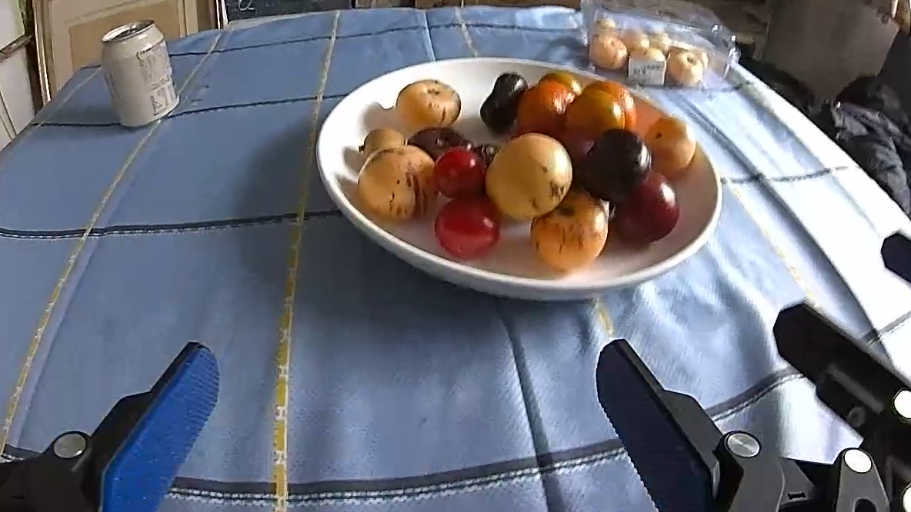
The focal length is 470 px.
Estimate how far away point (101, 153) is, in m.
0.352
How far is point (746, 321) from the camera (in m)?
0.210
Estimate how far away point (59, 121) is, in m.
0.400
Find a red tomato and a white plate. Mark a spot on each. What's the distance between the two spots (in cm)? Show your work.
Red tomato: at (468, 224), depth ≈ 23.1 cm
White plate: at (519, 284), depth ≈ 19.2 cm
Offset across the image ≈ 2.9 cm
Depth offset = 23.1 − 19.2 = 3.9 cm
Total distance = √(offset across the image² + depth offset²) = √(2.9² + 3.9²) = 4.9 cm
